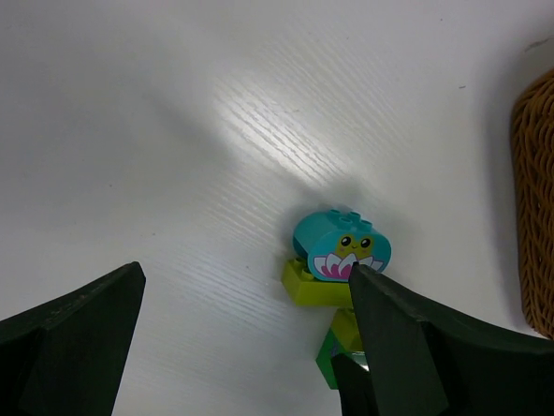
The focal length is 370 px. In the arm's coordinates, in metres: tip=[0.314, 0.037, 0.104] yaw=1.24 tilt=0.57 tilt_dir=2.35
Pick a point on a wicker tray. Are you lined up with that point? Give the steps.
Wicker tray: pixel (535, 108)
Going straight down, the gripper lands at: (208, 201)
Error right in the picture ≈ 0.226 m
Error up in the picture ≈ 0.055 m
Picture right, in the arm's axes = (cos(yaw), sin(yaw)) = (cos(1.24), sin(1.24)) = (0.325, 0.946)
Picture up, in the arm's axes = (-sin(yaw), cos(yaw)) = (-0.946, 0.325)
Move = error right * picture right + error up * picture up = 0.226 * (0.325, 0.946) + 0.055 * (-0.946, 0.325) = (0.021, 0.232) m
Goal = tip + move = (0.314, 0.037) + (0.021, 0.232) = (0.335, 0.269) m
Distance to move = sqrt(0.021^2 + 0.232^2) = 0.233 m
Lined up (within 0.02 m)? 0.233 >= 0.02, so no
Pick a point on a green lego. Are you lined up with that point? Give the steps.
Green lego: pixel (307, 290)
Going straight down, the gripper lands at: (208, 201)
Error right in the picture ≈ 0.060 m
Error up in the picture ≈ -0.060 m
Picture right, in the arm's axes = (cos(yaw), sin(yaw)) = (cos(1.24), sin(1.24)) = (0.325, 0.946)
Picture up, in the arm's axes = (-sin(yaw), cos(yaw)) = (-0.946, 0.325)
Move = error right * picture right + error up * picture up = 0.060 * (0.325, 0.946) + (-0.060) * (-0.946, 0.325) = (0.076, 0.037) m
Goal = tip + move = (0.314, 0.037) + (0.076, 0.037) = (0.390, 0.074) m
Distance to move = sqrt(0.076^2 + 0.037^2) = 0.085 m
Lined up (within 0.02 m)? 0.085 >= 0.02, so no
